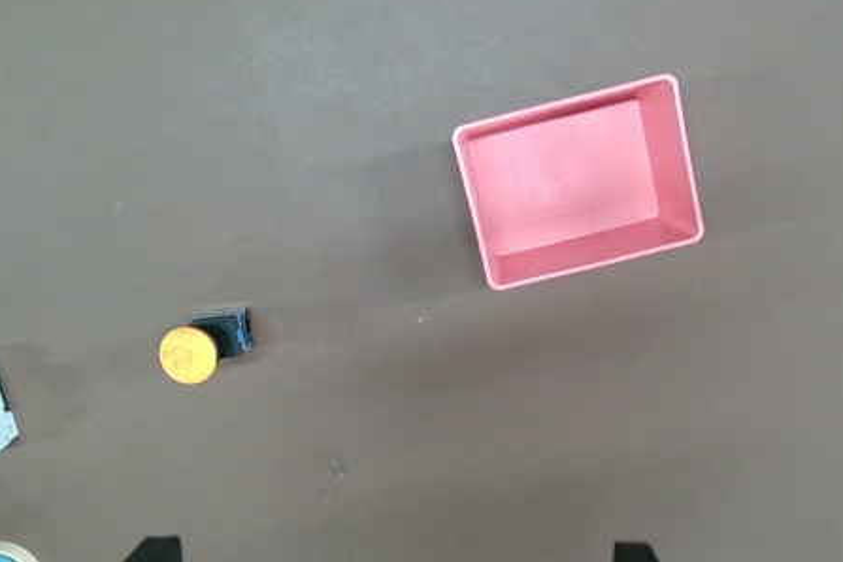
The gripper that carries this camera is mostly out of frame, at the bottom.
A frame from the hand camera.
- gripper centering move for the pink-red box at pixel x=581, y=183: Right: 107 mm, then up: 97 mm
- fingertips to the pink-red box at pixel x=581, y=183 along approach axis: 379 mm
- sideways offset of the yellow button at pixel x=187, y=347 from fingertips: Left: 161 mm
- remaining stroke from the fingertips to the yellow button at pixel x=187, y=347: 319 mm
